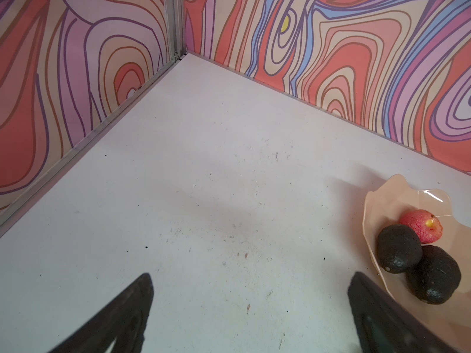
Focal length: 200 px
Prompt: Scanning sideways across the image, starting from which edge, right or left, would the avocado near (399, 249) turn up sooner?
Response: Right.

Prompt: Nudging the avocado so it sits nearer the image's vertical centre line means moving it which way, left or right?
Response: Left.

